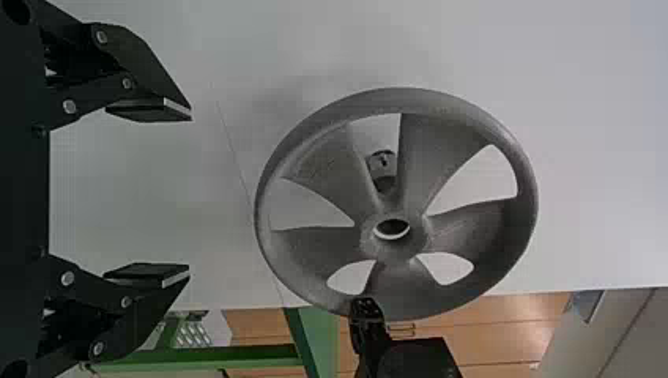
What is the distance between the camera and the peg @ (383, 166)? 0.416 m
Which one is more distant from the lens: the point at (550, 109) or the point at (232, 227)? the point at (232, 227)
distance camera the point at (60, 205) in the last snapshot 0.520 m
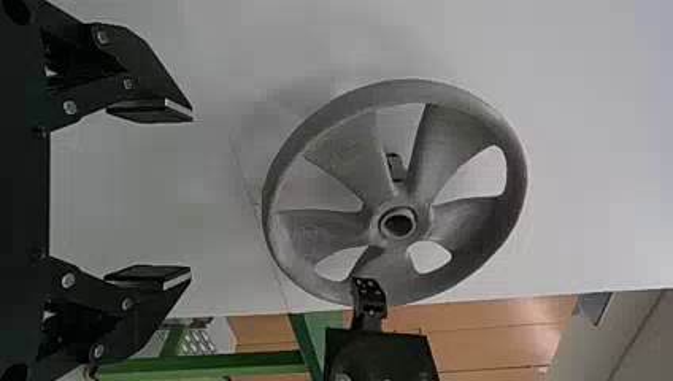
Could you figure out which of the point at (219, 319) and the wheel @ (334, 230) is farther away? the point at (219, 319)
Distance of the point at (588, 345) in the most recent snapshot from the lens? 1.766 m
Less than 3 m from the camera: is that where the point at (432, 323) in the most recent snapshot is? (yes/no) yes
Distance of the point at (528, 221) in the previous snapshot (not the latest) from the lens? 0.334 m
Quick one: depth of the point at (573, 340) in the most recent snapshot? 1.761 m
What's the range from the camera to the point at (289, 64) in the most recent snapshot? 0.387 m
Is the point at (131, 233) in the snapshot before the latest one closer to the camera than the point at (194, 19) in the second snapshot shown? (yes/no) no
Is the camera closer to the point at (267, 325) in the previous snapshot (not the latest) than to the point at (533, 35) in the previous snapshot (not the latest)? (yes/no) no
